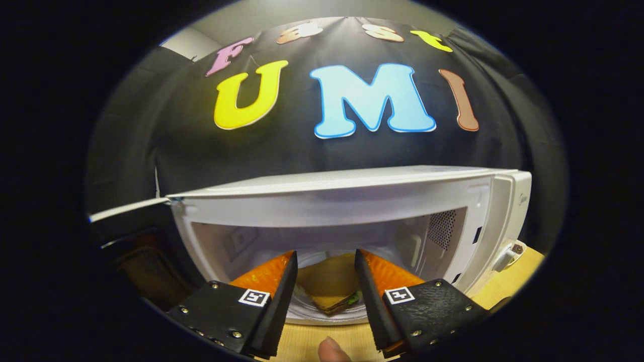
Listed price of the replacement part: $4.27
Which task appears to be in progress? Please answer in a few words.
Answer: Placing an item in, or removing it from, a microwave.
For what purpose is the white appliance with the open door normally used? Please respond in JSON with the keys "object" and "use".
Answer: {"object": "microwave", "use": "heating or cooking food"}
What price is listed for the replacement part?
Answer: The listed price of the replacement part is $4.27.
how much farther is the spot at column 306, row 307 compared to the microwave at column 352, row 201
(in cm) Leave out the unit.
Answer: 7.3
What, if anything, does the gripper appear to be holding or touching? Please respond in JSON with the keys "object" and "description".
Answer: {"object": "unidentified item", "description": "a brownish item visible between the two jaws; whether it is actually gripped is unclear"}
